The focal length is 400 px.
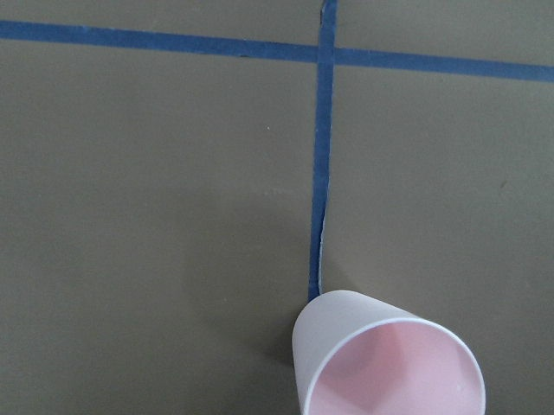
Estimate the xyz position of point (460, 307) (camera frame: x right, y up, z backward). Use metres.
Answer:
(0.116, -0.062, -0.255)

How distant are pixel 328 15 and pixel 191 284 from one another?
0.578 feet

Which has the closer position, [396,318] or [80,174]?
[396,318]

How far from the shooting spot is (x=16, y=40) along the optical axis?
0.702 ft

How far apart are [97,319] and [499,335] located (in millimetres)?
248

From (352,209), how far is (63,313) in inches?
6.92

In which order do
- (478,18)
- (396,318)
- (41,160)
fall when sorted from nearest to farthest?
(396,318)
(41,160)
(478,18)

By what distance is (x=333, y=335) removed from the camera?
6.89 inches

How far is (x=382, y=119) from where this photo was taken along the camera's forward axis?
0.242 metres

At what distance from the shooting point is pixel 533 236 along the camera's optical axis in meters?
0.260

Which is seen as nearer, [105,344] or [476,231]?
[105,344]

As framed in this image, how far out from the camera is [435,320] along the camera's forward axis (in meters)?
0.255

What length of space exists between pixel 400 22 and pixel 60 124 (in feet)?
0.670

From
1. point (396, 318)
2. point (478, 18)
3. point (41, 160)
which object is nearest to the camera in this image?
point (396, 318)

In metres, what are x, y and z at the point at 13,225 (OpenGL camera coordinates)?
(-0.144, -0.008, -0.219)

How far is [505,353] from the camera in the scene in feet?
0.857

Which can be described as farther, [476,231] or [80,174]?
[476,231]

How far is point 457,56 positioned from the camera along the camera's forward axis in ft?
0.809

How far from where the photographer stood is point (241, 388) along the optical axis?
9.45 inches

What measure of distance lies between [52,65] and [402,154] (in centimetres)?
20.4

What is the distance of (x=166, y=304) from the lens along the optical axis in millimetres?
232

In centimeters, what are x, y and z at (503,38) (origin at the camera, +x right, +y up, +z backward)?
(14.1, 10.7, -25.0)
